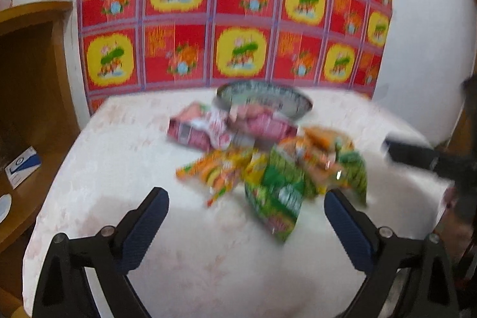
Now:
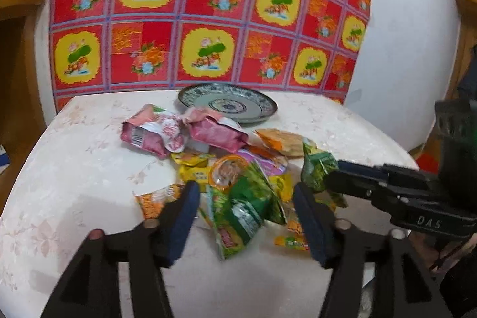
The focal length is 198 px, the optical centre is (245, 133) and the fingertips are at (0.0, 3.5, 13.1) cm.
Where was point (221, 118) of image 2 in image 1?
[274, 113]
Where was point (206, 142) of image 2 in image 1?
[261, 136]
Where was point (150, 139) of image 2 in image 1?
[196, 135]
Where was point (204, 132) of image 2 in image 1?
[260, 126]
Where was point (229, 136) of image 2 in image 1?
[282, 130]
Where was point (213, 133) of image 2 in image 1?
[268, 128]
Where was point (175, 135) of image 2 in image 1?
[222, 131]
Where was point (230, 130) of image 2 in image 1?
[283, 124]
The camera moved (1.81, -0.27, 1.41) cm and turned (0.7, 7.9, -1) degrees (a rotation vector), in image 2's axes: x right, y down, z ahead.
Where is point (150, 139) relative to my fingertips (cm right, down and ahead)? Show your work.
Same point in image 1: (196, 135)
Lens distortion: too large to triangulate
Estimated depth ≈ 18.5 cm
Right of the camera ≈ -9.6 cm
Down from the camera ≈ 0.6 cm
From the fingertips = (right, down, depth) - fingertips = (-9.6, 0.6, 18.5) - (0.0, 3.5, 13.1) = (-9.6, -2.9, 5.4) cm
Between the fingers? no
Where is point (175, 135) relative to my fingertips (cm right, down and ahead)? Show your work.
Same point in image 1: (222, 131)
Lens distortion: too large to triangulate
Estimated depth ≈ 20.5 cm
Right of the camera ≈ -7.5 cm
Down from the camera ≈ 0.3 cm
From the fingertips = (right, down, depth) - fingertips = (-7.5, 0.3, 20.5) - (0.0, 3.5, 13.1) = (-7.5, -3.2, 7.4) cm
Between the fingers? no
